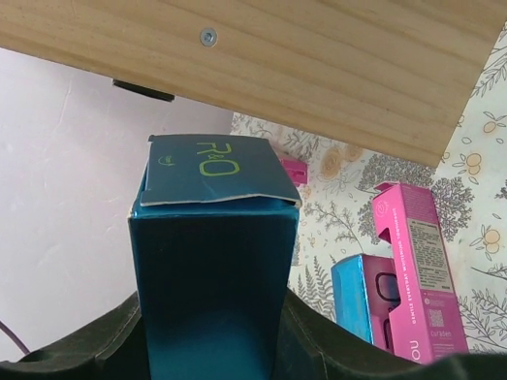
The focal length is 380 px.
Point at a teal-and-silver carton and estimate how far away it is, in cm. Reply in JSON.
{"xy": [214, 213], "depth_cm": 8.6}
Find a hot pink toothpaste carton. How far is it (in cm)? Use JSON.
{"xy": [426, 322], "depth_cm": 25.5}
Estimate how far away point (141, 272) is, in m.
0.093
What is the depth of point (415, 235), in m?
0.279
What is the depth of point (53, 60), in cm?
21.1
